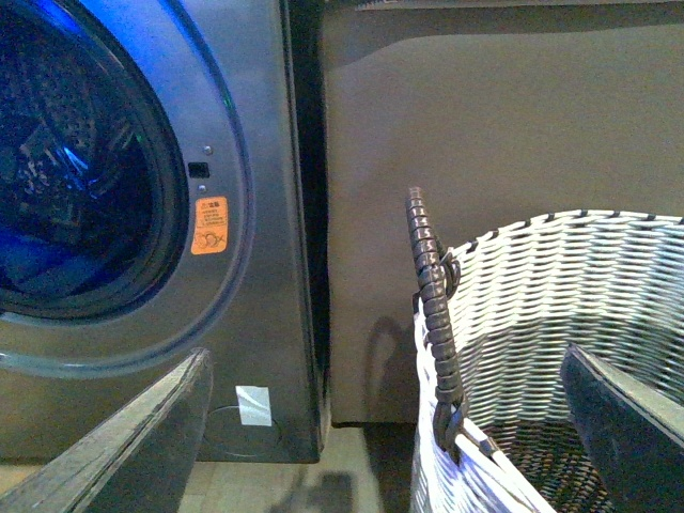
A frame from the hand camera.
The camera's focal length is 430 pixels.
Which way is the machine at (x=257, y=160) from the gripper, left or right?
left
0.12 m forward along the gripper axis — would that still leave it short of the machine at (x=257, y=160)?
yes
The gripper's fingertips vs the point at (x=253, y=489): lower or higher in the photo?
higher
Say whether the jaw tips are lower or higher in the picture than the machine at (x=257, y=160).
lower
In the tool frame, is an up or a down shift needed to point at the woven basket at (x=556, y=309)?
down
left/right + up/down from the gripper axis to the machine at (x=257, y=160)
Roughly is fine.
left by 8 cm / down by 4 cm
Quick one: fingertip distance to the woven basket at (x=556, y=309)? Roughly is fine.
41 cm
